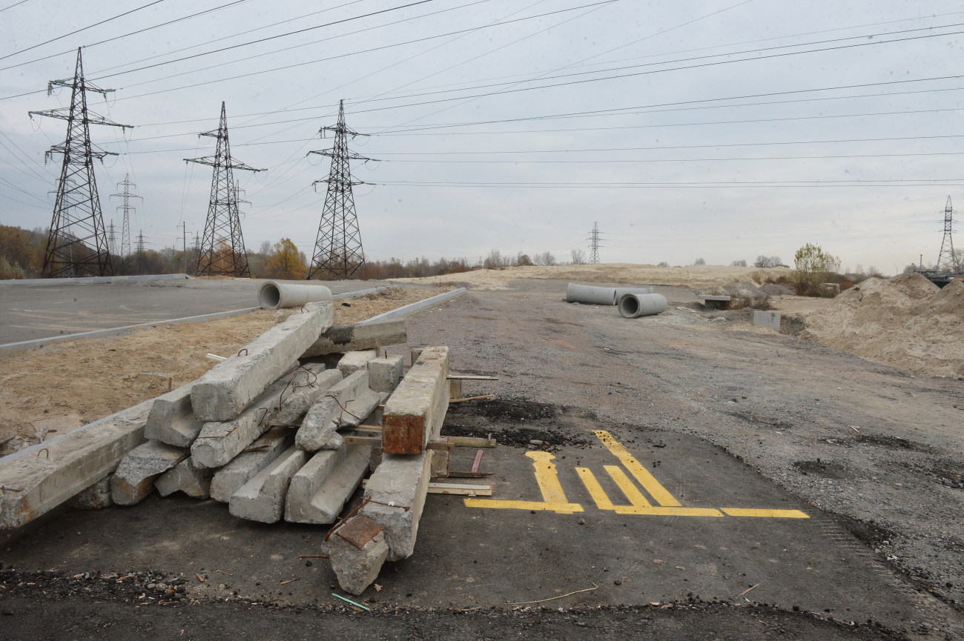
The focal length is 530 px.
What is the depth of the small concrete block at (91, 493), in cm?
428.9
